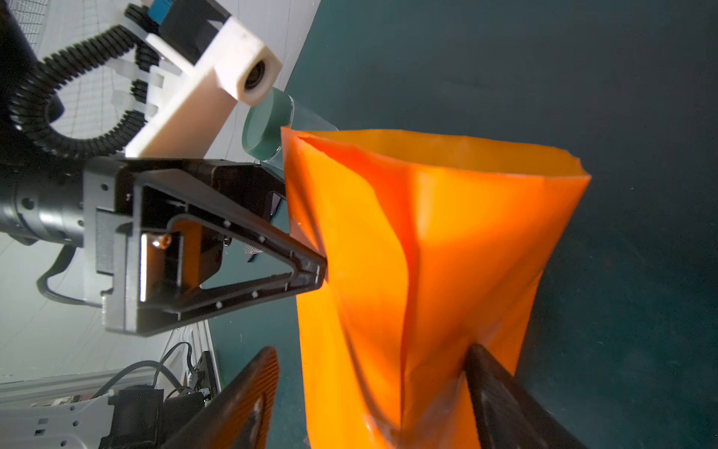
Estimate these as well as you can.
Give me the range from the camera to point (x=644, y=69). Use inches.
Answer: Maybe 6.7 in.
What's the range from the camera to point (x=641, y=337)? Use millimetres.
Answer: About 143 mm from the camera.
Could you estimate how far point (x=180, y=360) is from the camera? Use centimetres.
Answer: Maybe 54.3 cm.
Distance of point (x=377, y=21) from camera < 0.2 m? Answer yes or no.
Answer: No.
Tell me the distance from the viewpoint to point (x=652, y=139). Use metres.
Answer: The depth is 0.159 m.
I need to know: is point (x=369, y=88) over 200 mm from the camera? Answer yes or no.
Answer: Yes.
